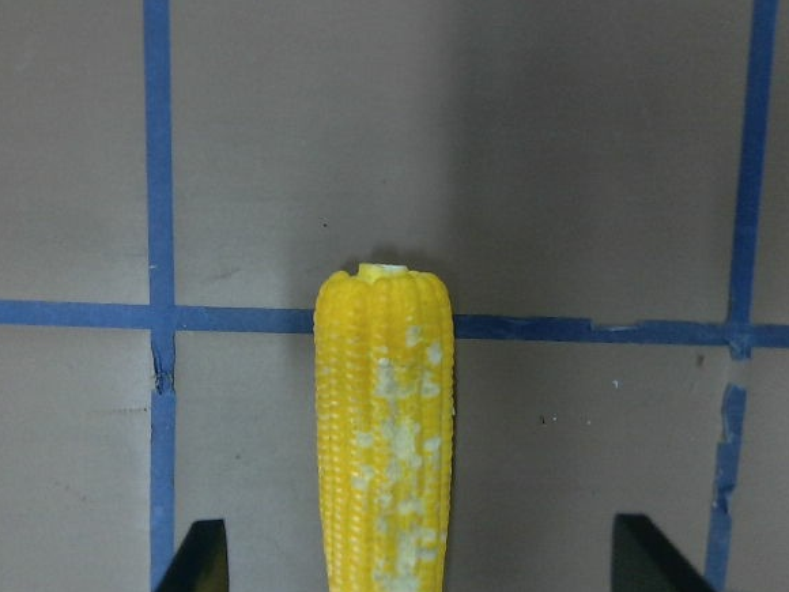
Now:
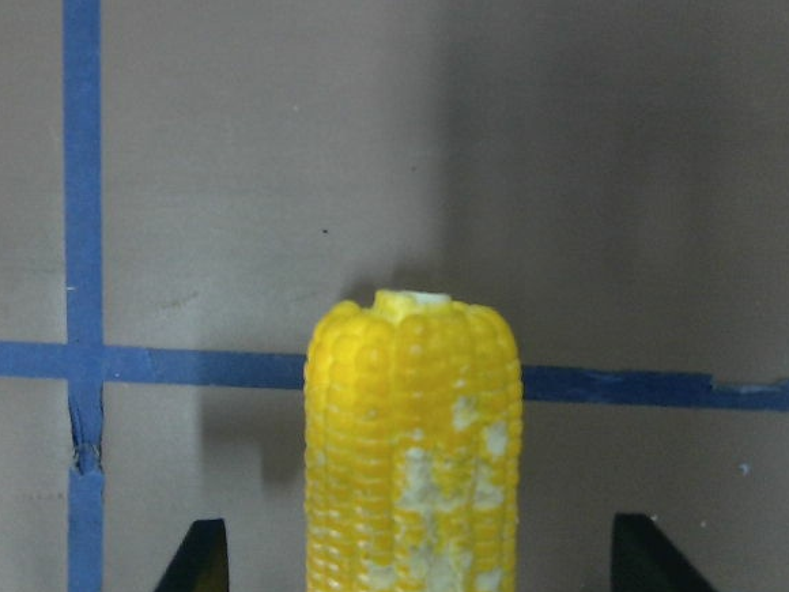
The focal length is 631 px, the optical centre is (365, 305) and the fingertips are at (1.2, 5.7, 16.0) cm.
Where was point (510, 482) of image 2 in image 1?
[446, 384]
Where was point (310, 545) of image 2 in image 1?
[320, 428]
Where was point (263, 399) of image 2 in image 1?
[285, 340]
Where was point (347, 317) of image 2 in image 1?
[340, 281]
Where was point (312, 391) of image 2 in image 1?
[318, 327]
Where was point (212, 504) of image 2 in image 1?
[251, 413]
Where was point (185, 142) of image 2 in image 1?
[230, 166]
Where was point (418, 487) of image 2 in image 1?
[385, 383]
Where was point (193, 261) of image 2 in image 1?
[237, 247]
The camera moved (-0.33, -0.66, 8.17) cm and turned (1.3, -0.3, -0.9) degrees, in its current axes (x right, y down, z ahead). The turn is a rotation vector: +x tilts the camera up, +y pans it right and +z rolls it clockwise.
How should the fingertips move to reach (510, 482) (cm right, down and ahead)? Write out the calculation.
Same point in image 1: (446, 384)
Lens distortion: small
Without the rotation = (446, 384) rotated by (-1.3, 0.3, 0.9) degrees = (448, 400)
Disparity in y = 400 - 482 = -82 px
Pixels from centre = 400 - 305 = 95 px
Depth = (focal length · move down - pixels from centre · move ahead) / disparity = (631 · (-0.66) - 95 · 8.17) / (-82) = (-416.46 - 776.15) / (-82) = -1192.61 / (-82) = 14.5 cm
Right of the camera = (x - centre x) · depth / focal length = (510 - 365) · 14.5 / 631 = 3.3 cm
Down from the camera = (y - centre y) · depth / focal length = (482 - 305) · 14.5 / 631 = 4.1 cm
Offset = (right, down, depth) - fingertips = (3.3, 4.1, 14.5) - (1.2, 5.7, 16.0) = (2.1, -1.6, -1.5) cm
If I closed now, would that point be between the fingertips? no
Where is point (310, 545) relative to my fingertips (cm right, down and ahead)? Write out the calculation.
Same point in image 1: (320, 428)
Lens distortion: small
Without the rotation = (320, 428) rotated by (-1.3, 0.3, 0.9) degrees = (321, 442)
Disparity in y = 442 - 545 = -103 px
Pixels from centre = 442 - 305 = 137 px
Depth = (focal length · move down - pixels from centre · move ahead) / disparity = (631 · (-0.66) - 137 · 8.17) / (-103) = (-416.46 - 1119.29) / (-103) = -1535.75 / (-103) = 14.9 cm
Right of the camera = (x - centre x) · depth / focal length = (310 - 365) · 14.9 / 631 = -1.3 cm
Down from the camera = (y - centre y) · depth / focal length = (545 - 305) · 14.9 / 631 = 5.7 cm
Offset = (right, down, depth) - fingertips = (-1.3, 5.7, 14.9) - (1.2, 5.7, 16.0) = (-2.5, 0.0, -1.1) cm
If I closed now, would that point be between the fingertips? maybe
